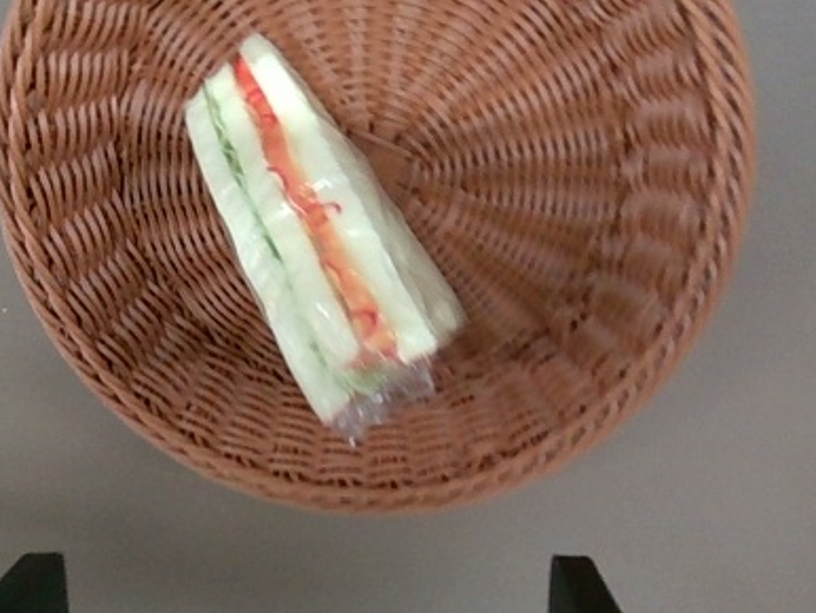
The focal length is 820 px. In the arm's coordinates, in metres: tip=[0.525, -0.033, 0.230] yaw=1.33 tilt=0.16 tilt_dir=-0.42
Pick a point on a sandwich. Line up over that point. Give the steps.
Sandwich: pixel (318, 258)
Going straight down, the gripper lands at: (345, 362)
Error right in the image ≈ -0.011 m
Error up in the image ≈ 0.027 m
Image right, in the arm's axes = (cos(yaw), sin(yaw)) = (cos(1.33), sin(1.33)) = (0.238, 0.971)
Image up, in the arm's axes = (-sin(yaw), cos(yaw)) = (-0.971, 0.238)
Move = error right × image right + error up × image up = -0.011 × (0.238, 0.971) + 0.027 × (-0.971, 0.238) = (-0.029, -0.004) m
New position = tip + move = (0.525, -0.033) + (-0.029, -0.004) = (0.496, -0.037) m
Length of the move = √((-0.029)² + (-0.004)²) = 0.029 m
Lined up to begin with (within 0.02 m)? 0.029 ≥ 0.02, so no
